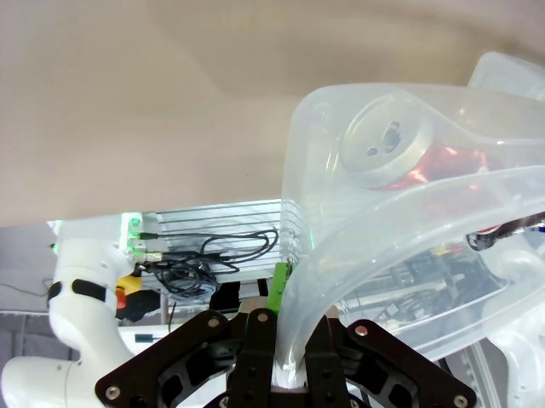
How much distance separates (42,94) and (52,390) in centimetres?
36.0

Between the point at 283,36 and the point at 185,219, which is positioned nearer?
the point at 283,36

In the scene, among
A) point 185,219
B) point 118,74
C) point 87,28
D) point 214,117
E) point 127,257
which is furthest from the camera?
point 185,219

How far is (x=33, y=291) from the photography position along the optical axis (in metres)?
2.116

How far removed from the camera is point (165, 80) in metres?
0.233

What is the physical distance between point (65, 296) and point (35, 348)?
3.184m

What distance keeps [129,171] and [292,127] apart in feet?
0.574

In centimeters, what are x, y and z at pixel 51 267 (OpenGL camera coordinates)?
(-167.5, -44.7, -189.0)

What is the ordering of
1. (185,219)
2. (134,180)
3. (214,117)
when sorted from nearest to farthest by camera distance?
(214,117) < (134,180) < (185,219)

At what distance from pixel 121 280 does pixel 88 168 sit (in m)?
0.449

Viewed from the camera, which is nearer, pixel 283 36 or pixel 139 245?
pixel 283 36

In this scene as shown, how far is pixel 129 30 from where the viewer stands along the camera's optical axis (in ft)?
0.626

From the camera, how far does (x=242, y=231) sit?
0.655 metres

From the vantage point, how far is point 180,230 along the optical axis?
60.8 cm

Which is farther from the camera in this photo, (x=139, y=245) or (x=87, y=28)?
(x=139, y=245)

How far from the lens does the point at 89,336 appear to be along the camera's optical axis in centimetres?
34.7

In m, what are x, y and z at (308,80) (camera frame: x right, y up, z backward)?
(0.032, 0.114, -0.258)

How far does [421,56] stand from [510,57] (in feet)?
0.444

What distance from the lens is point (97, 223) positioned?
0.463 m

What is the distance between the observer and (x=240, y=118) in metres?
0.279

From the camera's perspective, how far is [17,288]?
6.711 ft

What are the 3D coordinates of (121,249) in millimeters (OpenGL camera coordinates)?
(-259, -70, -483)
